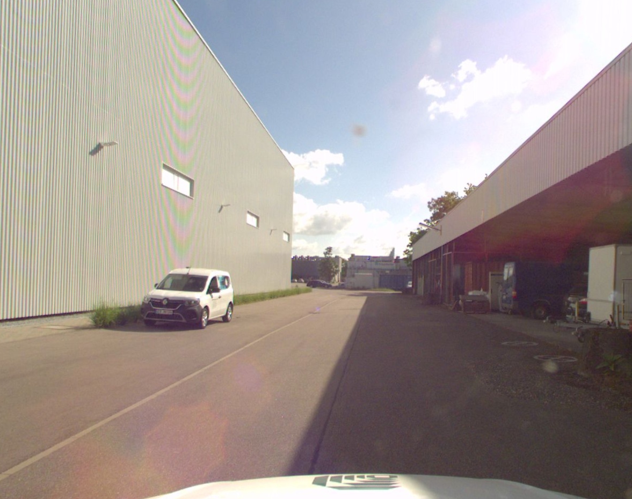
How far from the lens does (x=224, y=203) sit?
3449 cm

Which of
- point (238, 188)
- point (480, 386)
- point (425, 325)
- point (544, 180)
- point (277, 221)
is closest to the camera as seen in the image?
point (480, 386)

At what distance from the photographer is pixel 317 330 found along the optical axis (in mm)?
15984

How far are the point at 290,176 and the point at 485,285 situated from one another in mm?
35643

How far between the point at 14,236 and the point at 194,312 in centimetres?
517

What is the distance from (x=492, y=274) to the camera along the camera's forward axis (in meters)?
24.9

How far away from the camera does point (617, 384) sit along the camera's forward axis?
7.02 metres

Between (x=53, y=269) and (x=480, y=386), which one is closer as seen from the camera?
(x=480, y=386)

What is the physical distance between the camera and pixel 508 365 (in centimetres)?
893

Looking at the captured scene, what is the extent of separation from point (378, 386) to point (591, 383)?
3.06 m

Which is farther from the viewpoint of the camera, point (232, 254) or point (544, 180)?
point (232, 254)

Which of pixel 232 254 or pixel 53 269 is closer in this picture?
pixel 53 269

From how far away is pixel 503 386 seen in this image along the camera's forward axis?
728 cm

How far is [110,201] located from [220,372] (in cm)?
1307

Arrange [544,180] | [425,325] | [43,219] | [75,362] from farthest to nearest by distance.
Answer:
[425,325] > [43,219] > [544,180] > [75,362]

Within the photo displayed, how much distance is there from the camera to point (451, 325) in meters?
17.4

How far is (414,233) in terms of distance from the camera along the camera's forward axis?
232 feet

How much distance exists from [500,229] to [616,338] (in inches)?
1191

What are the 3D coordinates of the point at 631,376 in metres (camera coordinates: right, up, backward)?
(4.64, -1.85, -7.27)

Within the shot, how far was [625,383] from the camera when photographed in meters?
7.03

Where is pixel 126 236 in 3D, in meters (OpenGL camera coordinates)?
(-7.42, 0.47, -21.27)

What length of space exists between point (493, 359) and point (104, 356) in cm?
748

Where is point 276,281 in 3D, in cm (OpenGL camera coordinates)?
(-384, -323, -5251)
